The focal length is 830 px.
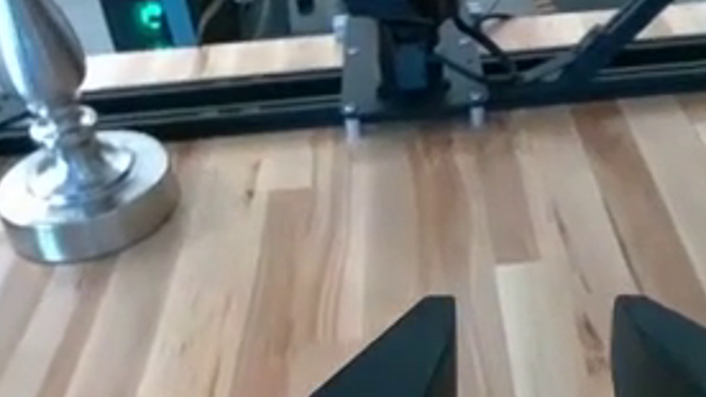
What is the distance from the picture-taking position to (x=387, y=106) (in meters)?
0.712

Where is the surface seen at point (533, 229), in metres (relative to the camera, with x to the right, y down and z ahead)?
(0.131, 0.022, 0.587)

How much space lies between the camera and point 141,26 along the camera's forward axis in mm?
2191

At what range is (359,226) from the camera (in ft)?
2.030

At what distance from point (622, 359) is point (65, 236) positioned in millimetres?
574

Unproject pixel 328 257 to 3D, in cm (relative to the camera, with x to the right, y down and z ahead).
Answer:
(-1.5, 4.1, 59.3)

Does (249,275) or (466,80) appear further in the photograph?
(466,80)

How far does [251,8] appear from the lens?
2487 millimetres

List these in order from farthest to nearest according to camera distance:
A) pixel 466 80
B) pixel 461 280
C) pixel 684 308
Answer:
pixel 466 80, pixel 461 280, pixel 684 308

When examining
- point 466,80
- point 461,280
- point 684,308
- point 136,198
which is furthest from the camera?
point 466,80

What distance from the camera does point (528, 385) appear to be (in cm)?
47.3

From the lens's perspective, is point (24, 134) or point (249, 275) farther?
point (24, 134)

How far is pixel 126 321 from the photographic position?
57.2cm

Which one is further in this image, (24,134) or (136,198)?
(24,134)

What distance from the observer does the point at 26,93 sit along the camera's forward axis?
602 mm

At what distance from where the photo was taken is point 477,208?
61.6cm

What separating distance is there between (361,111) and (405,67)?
2.06 inches

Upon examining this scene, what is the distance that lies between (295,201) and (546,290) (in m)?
0.216

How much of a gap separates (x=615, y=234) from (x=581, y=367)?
0.128 meters

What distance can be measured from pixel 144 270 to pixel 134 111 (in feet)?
0.749

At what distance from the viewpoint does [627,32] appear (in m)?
0.674

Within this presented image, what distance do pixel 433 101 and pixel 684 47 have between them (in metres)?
0.242

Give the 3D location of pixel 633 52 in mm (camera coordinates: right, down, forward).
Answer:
(257, -134, 732)
